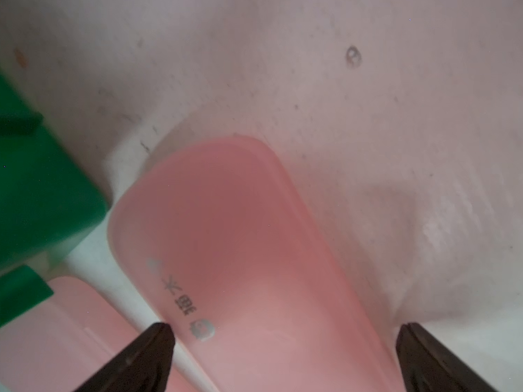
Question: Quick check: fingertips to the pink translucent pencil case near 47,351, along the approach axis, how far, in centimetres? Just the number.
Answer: 2.1

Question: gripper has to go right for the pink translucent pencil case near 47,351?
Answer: nope

